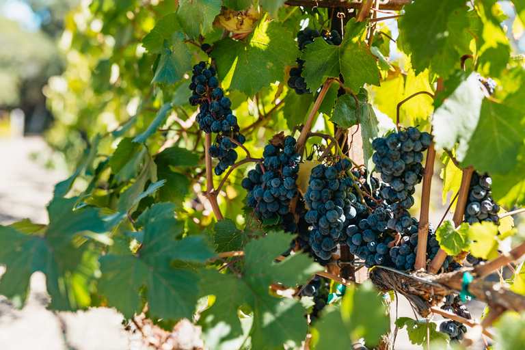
**Which of the green grape leaf at (156, 268) and the yellowing grape leaf at (256, 57) is the camera farther from?**
yellowing grape leaf

**distance the yellowing grape leaf at (256, 57) and the green grape leaf at (156, 268)
(in cm) No need to be exact.**
33

**Need depth of the spot at (181, 286) from the camera. (in cm) No need to be exact.**
50

**I want to know how far the spot at (450, 33) is from the camera. (in cm) No need to be exact.**
52

**Can you tell how far the spot at (503, 161) is from the camera? (in cm) No need to be exact.**
50

**does the camera sit more than 30 cm from the spot at (250, 265)**
yes

